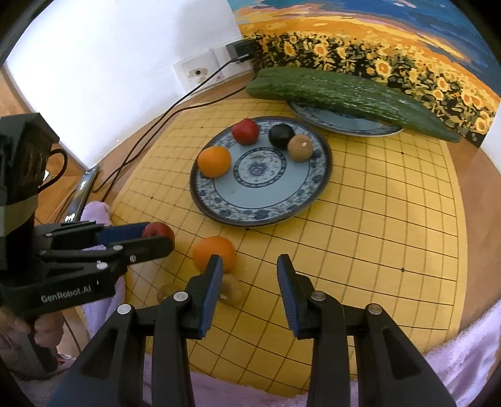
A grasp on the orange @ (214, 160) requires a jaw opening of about 34 mm.
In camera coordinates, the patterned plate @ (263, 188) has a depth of 182 mm.
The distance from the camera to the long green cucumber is 157 mm.
